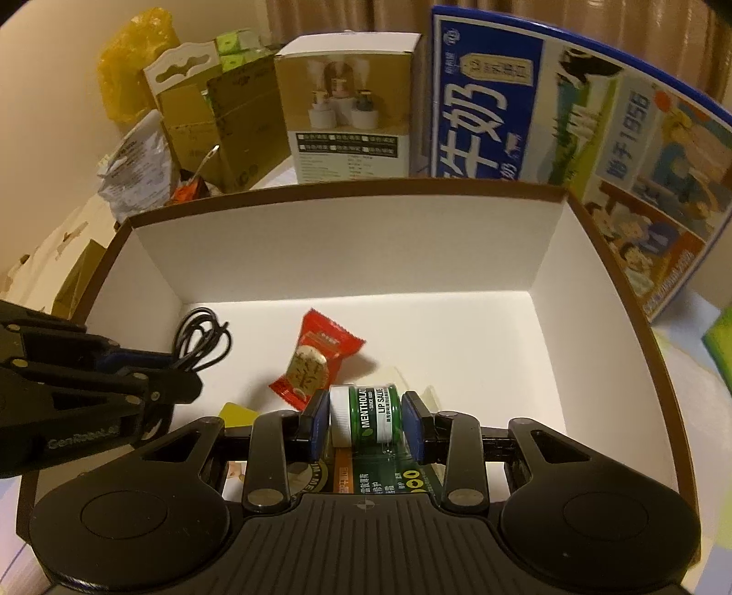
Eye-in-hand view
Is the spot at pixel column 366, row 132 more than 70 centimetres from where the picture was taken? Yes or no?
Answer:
no
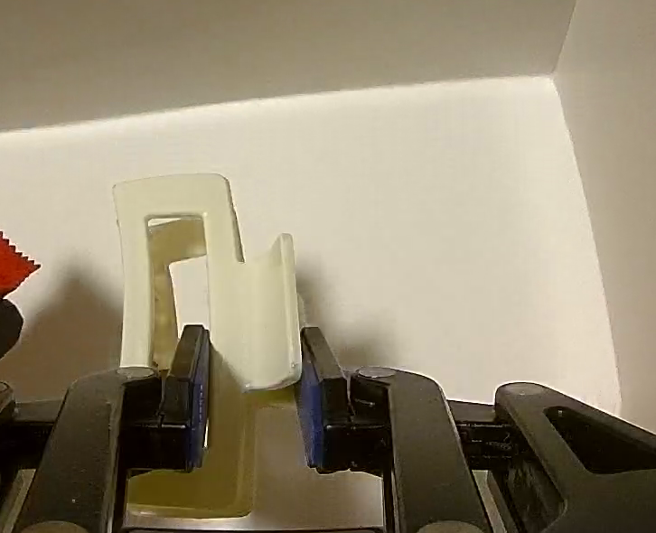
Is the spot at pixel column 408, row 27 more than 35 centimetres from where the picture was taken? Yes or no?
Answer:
no
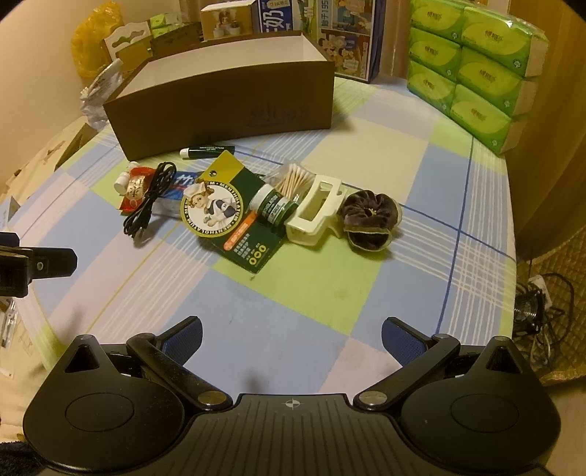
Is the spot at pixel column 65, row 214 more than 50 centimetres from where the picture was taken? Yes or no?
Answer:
no
